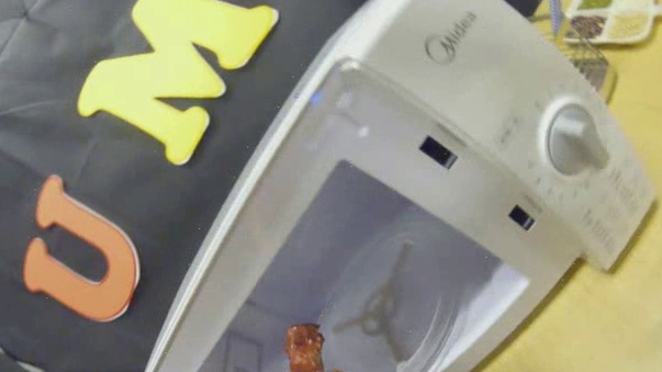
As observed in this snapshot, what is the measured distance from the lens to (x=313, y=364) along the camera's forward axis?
0.384 feet

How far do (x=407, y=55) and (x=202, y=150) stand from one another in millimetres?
549

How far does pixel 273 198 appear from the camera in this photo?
15.9 centimetres

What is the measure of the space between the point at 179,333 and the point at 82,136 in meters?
0.603

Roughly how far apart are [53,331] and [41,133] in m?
0.551

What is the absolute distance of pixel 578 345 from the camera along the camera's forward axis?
0.196m

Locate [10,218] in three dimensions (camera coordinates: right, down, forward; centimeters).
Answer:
(-71.4, 4.5, 53.6)

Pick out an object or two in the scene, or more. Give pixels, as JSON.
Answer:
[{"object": "glass turntable", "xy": [395, 307]}]

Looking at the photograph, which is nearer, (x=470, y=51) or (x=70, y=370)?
(x=470, y=51)

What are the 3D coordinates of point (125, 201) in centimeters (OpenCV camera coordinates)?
(-39.7, 2.1, 59.7)

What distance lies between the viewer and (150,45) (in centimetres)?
56.1

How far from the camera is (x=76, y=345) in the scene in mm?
602

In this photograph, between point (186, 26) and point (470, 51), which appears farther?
point (186, 26)

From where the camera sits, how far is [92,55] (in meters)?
0.544

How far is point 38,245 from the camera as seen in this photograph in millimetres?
561

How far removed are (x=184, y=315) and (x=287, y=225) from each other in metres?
0.086

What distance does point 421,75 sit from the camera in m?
0.138
